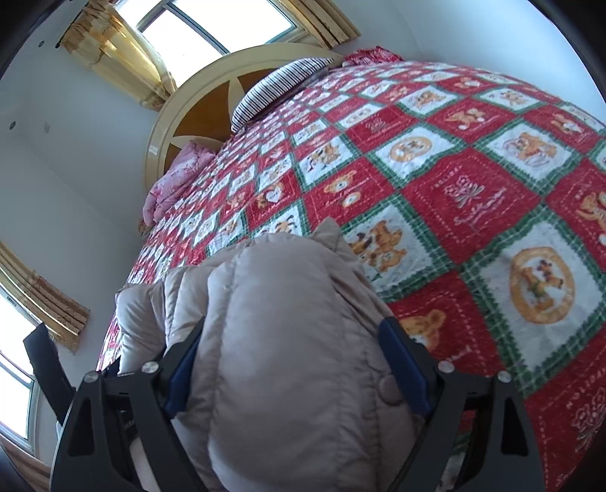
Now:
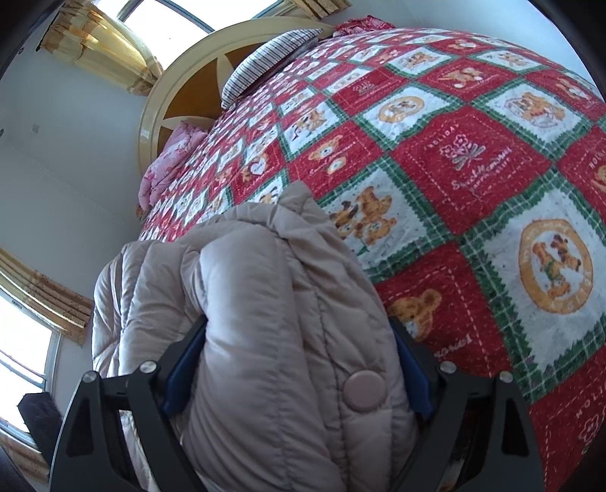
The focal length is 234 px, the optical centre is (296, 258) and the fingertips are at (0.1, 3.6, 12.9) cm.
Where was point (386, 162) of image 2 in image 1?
[397, 199]
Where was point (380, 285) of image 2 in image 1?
[391, 305]
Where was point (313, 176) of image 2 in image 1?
[329, 208]
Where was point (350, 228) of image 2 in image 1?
[364, 256]
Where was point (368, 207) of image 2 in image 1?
[381, 239]
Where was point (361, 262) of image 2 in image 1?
[375, 286]
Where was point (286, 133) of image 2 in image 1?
[301, 164]
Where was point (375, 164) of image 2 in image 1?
[387, 200]
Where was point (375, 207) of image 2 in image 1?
[387, 239]
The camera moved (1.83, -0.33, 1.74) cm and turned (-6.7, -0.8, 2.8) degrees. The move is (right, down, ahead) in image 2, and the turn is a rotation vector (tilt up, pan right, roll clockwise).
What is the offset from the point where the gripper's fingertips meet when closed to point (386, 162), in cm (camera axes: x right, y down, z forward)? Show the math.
Match in image 1: (397, 199)
Lens distortion: significant, but it mostly cancels in the depth
Without the rotation = (397, 199) rotated by (6.7, 0.8, -2.8) degrees = (401, 163)
Shift in x = 401 - 386 = 15 px
Pixels from centre = 401 - 296 = 105 px
Depth = (focal length * move right - pixels from centre * move ahead) / shift = (234 * 1.83 - 105 * 1.74) / 15 = (428.22 - 182.7) / 15 = 245.52 / 15 = 16.4 cm
Right of the camera ~ 7.1 cm
Down from the camera ~ -7.6 cm
From the fingertips = (right, down, depth) - fingertips = (7.1, -7.6, 16.4) - (0.1, 3.6, 12.9) = (7.0, -11.2, 3.5) cm
Between the fingers? no
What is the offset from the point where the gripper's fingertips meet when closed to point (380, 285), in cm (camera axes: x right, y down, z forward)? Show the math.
Match in image 1: (391, 305)
Lens distortion: too large to triangulate
Depth by eye ~ 12.4 cm
Right of the camera ~ 4.7 cm
Down from the camera ~ 1.5 cm
From the fingertips = (right, down, depth) - fingertips = (4.7, 1.5, 12.4) - (0.1, 3.6, 12.9) = (4.6, -2.1, -0.5) cm
Between the fingers? no
